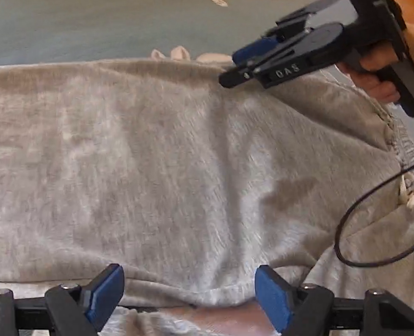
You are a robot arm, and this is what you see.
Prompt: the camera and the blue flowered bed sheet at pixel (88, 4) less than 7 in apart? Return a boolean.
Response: false

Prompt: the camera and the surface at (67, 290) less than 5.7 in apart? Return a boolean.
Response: true

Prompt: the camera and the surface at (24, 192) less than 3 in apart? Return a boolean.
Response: false

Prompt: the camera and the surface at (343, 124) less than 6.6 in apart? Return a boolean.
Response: false

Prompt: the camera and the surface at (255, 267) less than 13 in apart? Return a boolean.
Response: true

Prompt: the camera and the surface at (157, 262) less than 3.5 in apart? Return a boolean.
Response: false

